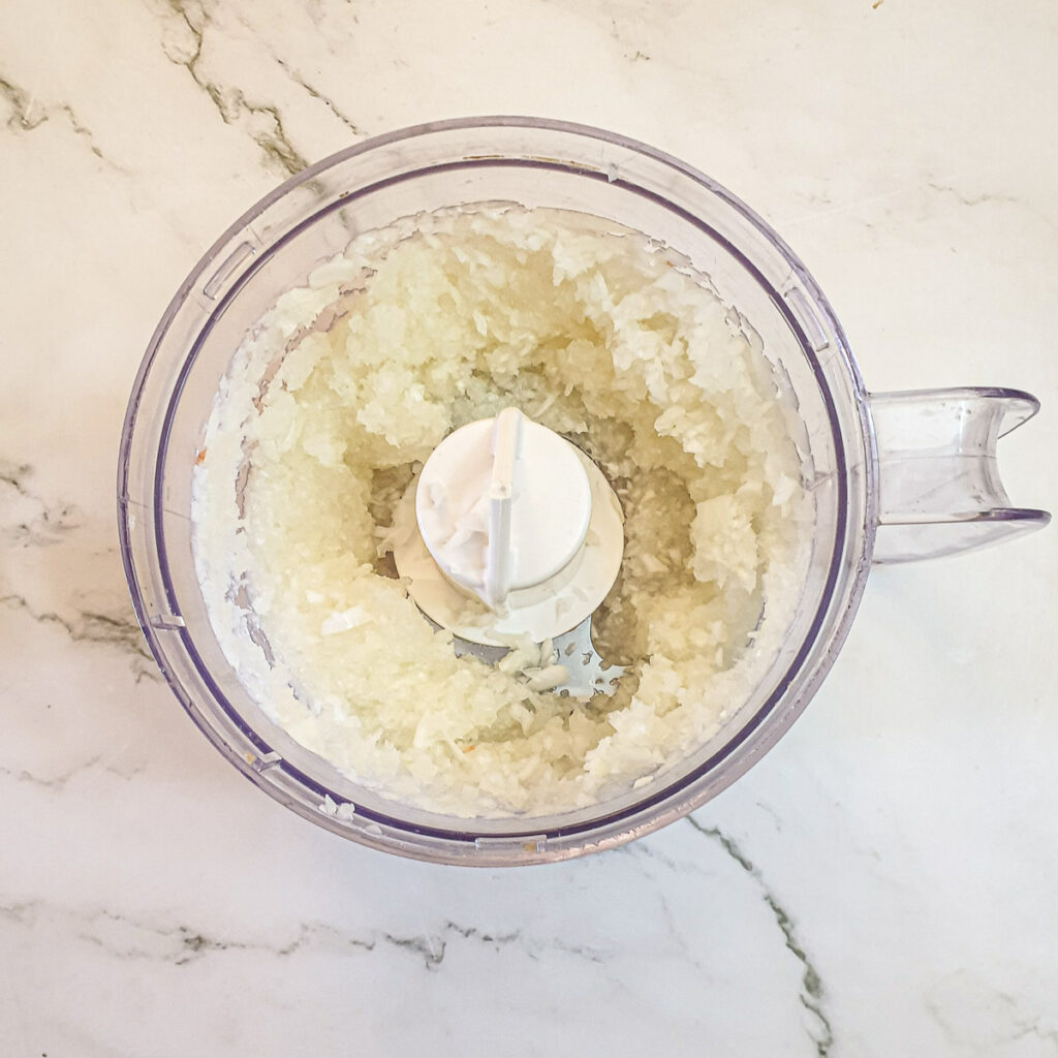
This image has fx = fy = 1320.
- please estimate depth for the food processor bowl at (765,302)
Give it in m.
- around 0.337 m
- How far does the camera sit from the purple-tinted plastic rim (m)?
- around 0.340 m
- If I'm looking through this camera, how far away is the surface at (270,232) (m)?
- around 0.338 m
- From where this photo was taken, how far away is the bowl handle at (945,471) (m)?
- around 0.321 m
- Find the distance between the surface at (1053,826) and the camera. Give it in m.
- around 0.371 m
- Need depth of the surface at (681,632) from the camera. Give it in m.
- around 0.338 m
- I want to know how far the surface at (230,426) is from the camera. Give it in m.
- around 0.346 m
